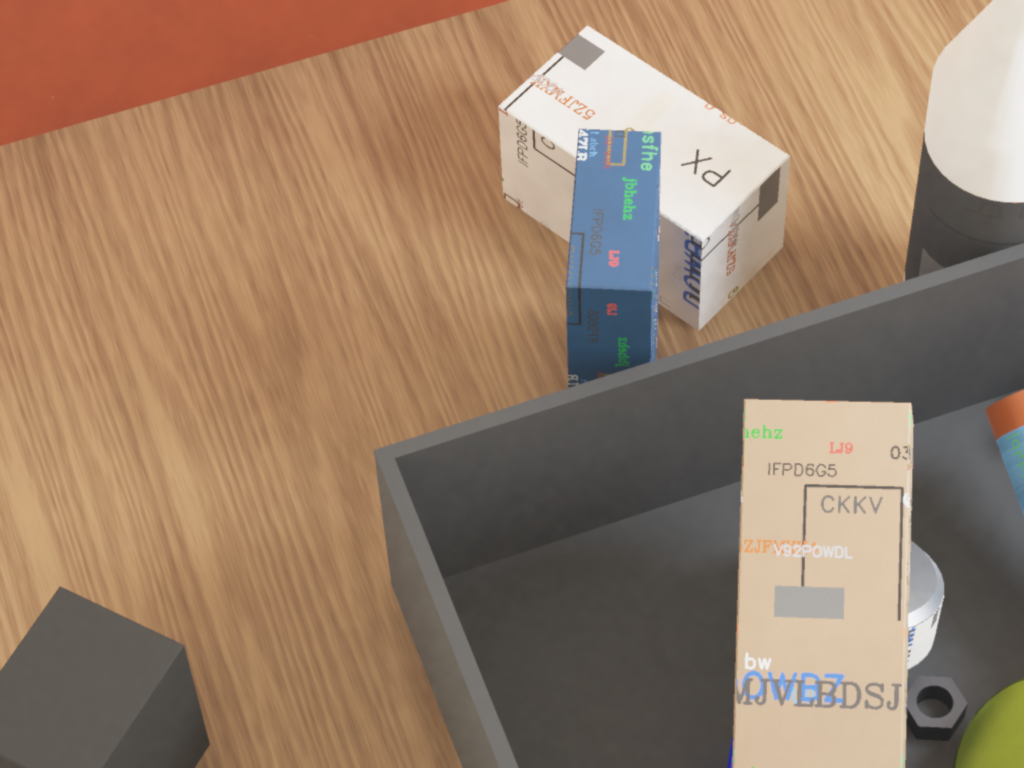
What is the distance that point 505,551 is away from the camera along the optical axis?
1.382 meters

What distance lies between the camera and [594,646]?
53.52 inches

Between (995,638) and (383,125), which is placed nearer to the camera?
(995,638)

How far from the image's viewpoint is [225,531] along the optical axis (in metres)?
1.403

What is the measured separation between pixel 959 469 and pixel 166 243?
42.1 centimetres

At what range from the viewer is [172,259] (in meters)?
1.494

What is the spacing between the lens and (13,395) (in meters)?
1.451

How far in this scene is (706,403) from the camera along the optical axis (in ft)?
4.388

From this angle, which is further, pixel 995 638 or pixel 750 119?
pixel 750 119

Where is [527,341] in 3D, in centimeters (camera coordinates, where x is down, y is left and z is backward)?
(-2.1, -0.8, -145.9)

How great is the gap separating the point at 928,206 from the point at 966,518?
15.4 cm

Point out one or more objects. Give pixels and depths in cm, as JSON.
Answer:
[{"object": "nut", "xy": [940, 693], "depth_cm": 133.2}]

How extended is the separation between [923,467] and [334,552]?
0.943 feet

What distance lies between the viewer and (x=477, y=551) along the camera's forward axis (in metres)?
1.373

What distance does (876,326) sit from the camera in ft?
4.380

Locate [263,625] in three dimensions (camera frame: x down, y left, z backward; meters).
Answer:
(0.114, 0.117, -1.374)

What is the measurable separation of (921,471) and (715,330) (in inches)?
5.10

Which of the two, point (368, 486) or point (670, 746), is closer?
point (670, 746)
